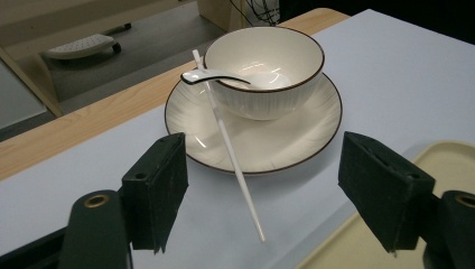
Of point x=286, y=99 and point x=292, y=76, point x=286, y=99 is higher.
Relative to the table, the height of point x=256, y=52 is 2 inches.
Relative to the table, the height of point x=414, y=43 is 0 inches.
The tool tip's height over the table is 4 inches.
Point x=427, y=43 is 0 inches above the table.
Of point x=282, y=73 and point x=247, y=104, point x=247, y=104 is higher.
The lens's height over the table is 8 inches.
